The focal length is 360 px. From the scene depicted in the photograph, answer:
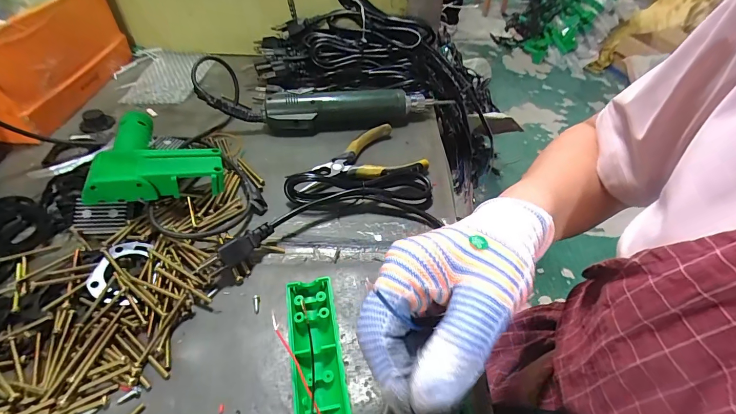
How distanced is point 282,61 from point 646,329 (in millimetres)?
524

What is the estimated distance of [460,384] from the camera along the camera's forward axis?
0.15 meters

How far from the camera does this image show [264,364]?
268mm

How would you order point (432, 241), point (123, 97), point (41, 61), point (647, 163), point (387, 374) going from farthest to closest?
point (123, 97), point (41, 61), point (647, 163), point (432, 241), point (387, 374)

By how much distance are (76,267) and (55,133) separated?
9.66 inches

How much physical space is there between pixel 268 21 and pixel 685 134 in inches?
23.56

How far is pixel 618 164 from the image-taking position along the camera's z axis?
0.28 metres

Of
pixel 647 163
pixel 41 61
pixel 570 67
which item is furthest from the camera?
pixel 570 67

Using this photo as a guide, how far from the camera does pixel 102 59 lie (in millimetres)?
561

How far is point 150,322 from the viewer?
28.1cm

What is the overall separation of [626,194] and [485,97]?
1813 millimetres

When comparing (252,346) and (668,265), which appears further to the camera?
(252,346)

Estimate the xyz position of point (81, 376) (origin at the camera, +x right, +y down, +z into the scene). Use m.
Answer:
(-0.197, 0.117, 0.250)

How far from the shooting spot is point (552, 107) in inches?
81.46

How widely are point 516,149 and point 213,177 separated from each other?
67.09 inches

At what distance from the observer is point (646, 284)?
0.592 feet

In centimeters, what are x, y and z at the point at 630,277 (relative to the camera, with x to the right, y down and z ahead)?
(13.9, 3.7, 19.3)

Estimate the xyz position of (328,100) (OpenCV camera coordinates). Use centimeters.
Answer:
(-5.2, -13.9, 47.1)

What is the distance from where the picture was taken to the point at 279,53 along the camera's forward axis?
55.2 centimetres

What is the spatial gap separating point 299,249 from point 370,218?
0.261 feet

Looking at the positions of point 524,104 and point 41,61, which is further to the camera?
point 524,104

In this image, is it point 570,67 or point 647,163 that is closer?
point 647,163

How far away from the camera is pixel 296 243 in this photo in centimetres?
34.7
